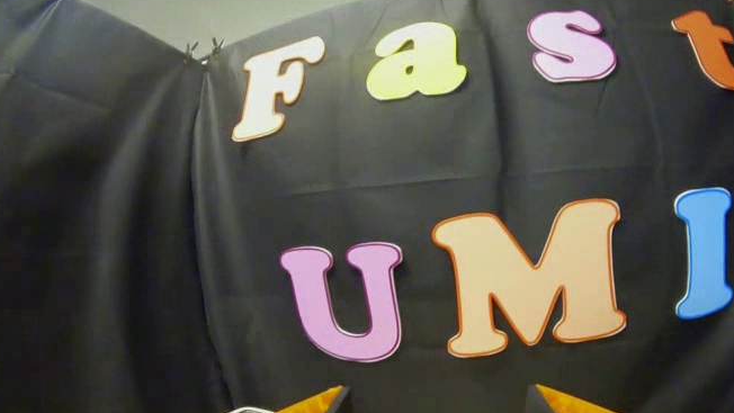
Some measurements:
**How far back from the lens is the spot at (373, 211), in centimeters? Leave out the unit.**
72.5

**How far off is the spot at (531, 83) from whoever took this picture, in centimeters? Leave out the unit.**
63.1

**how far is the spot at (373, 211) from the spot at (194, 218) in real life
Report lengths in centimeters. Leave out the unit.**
54.1

